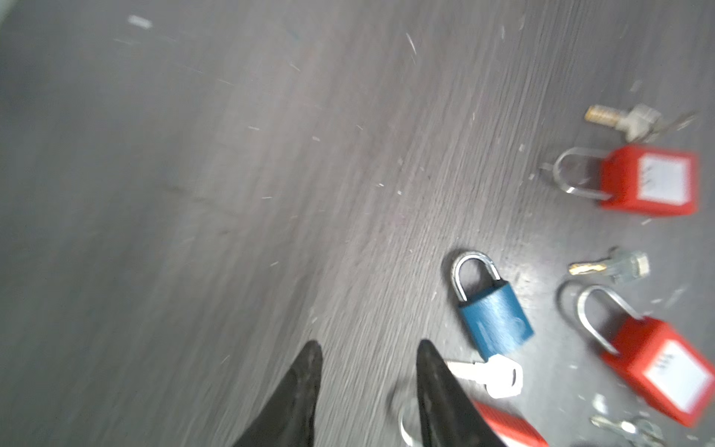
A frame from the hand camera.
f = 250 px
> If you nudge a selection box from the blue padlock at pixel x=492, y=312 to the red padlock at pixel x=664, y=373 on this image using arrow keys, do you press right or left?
right
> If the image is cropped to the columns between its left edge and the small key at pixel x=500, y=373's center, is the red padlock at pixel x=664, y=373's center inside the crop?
no
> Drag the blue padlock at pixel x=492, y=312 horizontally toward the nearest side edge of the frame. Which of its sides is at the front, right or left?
right
